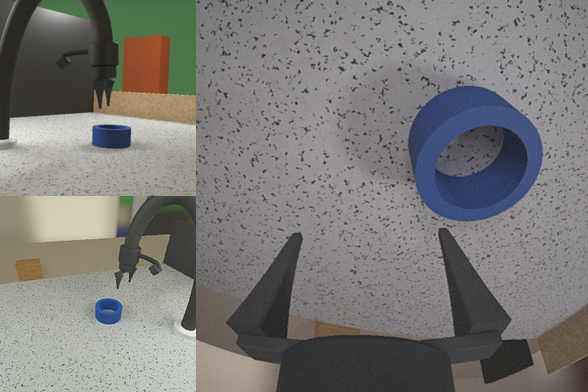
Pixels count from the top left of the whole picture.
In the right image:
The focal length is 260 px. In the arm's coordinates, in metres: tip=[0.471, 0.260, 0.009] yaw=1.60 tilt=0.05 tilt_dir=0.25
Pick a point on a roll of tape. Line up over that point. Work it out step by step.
Roll of tape: pixel (487, 182)
Where the gripper would land: (371, 142)
Error right in the image ≈ 0.105 m
Error up in the image ≈ -0.033 m
Image right, in the arm's axes = (cos(yaw), sin(yaw)) = (cos(1.60), sin(1.60)) = (-0.029, 1.000)
Image up, in the arm's axes = (-sin(yaw), cos(yaw)) = (-1.000, -0.029)
Move = error right × image right + error up × image up = 0.105 × (-0.029, 1.000) + (-0.033) × (-1.000, -0.029) = (0.030, 0.106) m
Goal = tip + move = (0.471, 0.260) + (0.030, 0.106) = (0.501, 0.366) m
Length of the move = √(0.030² + 0.106²) = 0.110 m
Lined up before the move (within 0.02 m)? 0.110 ≥ 0.02, so no
